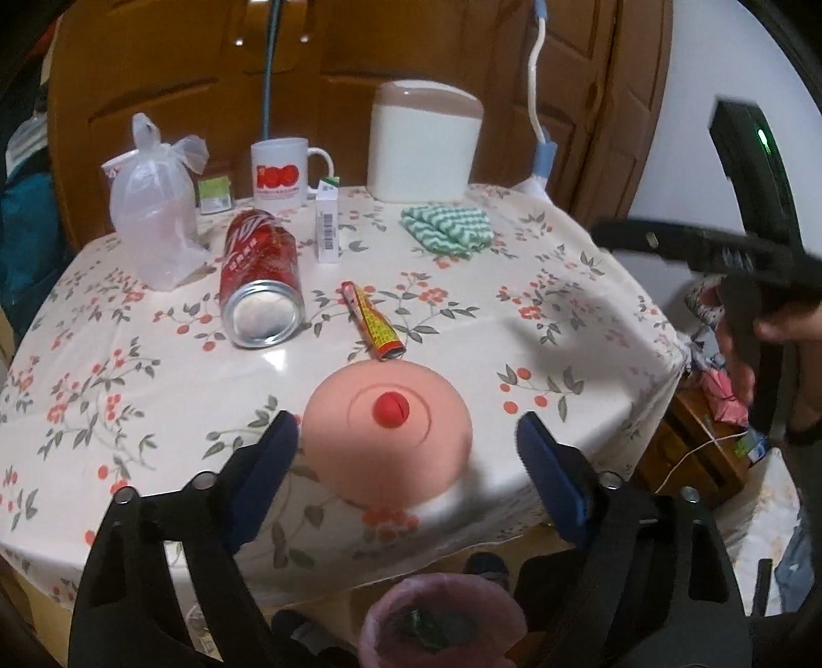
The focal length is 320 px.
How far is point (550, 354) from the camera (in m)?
0.235
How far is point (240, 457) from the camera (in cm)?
7.6
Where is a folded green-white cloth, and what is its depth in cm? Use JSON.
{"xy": [447, 228], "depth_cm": 32.9}
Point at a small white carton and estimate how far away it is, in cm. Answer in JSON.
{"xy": [328, 223], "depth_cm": 26.5}
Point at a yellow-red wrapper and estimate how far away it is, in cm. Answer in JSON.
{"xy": [374, 321], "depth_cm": 20.5}
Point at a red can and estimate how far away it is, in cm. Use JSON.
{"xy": [260, 277], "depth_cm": 17.4}
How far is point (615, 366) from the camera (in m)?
0.236
